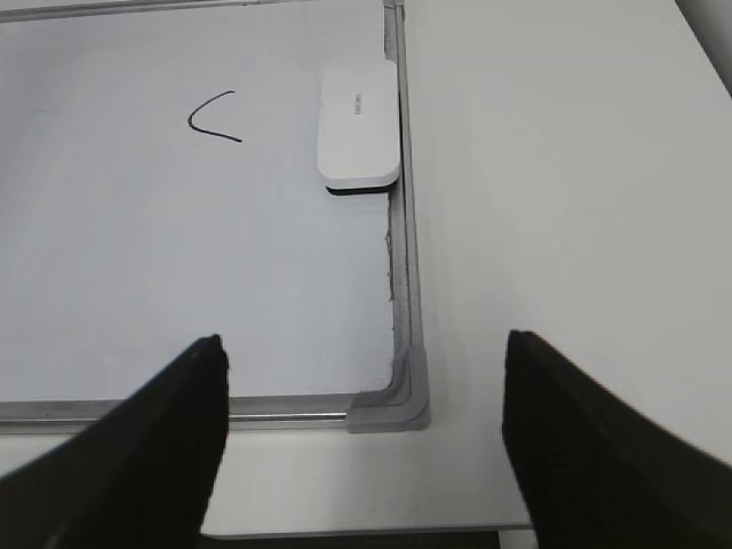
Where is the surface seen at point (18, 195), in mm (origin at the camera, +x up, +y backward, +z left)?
(47, -449, 277)

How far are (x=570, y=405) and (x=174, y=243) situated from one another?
36.6 centimetres

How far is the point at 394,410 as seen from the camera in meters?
0.319

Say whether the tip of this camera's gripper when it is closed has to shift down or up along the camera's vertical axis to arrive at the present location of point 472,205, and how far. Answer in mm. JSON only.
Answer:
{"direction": "up", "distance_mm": 62}

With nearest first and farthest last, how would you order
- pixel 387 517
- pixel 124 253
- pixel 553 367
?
pixel 553 367, pixel 387 517, pixel 124 253

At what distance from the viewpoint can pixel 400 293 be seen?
0.368 m

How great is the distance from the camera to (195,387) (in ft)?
0.326

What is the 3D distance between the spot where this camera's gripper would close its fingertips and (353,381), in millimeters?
220

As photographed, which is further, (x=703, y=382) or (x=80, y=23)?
(x=80, y=23)

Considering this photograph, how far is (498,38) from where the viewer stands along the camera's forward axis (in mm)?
535

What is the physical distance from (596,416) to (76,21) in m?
0.667

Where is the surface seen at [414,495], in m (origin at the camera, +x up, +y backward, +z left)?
(-0.131, -0.306, -0.025)

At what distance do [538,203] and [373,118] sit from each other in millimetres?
144

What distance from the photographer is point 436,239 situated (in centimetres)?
40.3

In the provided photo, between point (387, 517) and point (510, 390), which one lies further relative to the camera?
point (387, 517)

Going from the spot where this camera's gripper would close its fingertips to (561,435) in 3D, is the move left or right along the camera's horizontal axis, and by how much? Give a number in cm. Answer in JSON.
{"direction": "right", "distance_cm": 3.2}

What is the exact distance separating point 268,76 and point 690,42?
0.382m

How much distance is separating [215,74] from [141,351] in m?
0.279

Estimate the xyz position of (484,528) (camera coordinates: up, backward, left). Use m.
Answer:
(-0.144, -0.296, -0.061)

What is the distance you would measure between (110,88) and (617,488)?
553mm

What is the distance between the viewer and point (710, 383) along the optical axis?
0.329 m

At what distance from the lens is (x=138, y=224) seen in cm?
42.2

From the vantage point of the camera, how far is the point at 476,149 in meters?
0.453

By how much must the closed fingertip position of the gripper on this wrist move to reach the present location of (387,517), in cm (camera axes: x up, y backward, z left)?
(-11.5, -17.9, -1.1)

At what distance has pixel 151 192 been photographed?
440 millimetres

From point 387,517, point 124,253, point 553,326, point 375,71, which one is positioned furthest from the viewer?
point 375,71

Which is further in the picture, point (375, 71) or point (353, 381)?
point (375, 71)
